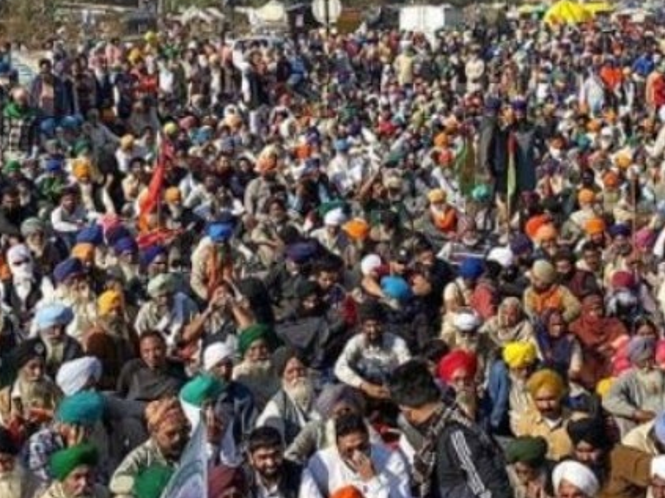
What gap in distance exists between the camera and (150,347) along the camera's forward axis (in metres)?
7.39

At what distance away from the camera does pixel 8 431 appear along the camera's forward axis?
617 centimetres

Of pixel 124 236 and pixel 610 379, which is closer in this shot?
pixel 610 379

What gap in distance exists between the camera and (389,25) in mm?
48706

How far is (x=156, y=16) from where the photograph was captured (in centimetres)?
4430

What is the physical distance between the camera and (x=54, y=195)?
13119 mm

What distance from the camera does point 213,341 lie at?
794 cm

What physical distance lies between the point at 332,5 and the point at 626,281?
33.4 meters

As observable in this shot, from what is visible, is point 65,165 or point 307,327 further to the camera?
point 65,165

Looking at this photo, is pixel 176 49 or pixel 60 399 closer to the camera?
pixel 60 399

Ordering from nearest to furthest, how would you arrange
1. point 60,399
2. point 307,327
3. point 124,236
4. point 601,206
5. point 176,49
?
point 60,399
point 307,327
point 124,236
point 601,206
point 176,49

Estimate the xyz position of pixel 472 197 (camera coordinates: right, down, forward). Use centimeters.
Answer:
(131, -49, 1460)

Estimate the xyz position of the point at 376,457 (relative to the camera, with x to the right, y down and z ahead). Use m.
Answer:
(0.16, 0.78, 5.81)

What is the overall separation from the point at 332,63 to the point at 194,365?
75.1 ft

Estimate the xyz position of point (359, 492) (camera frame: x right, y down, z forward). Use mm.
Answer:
(90, 820, 5242)

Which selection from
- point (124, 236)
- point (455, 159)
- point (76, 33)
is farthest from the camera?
point (76, 33)

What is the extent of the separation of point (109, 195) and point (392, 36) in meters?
22.2

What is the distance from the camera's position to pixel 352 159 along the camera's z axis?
55.6ft

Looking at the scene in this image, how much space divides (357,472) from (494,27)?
3816 cm

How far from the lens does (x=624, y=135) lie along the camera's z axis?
1885 cm

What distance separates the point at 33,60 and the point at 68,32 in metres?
11.7

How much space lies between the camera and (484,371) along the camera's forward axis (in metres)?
7.69

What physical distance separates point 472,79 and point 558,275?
61.6ft
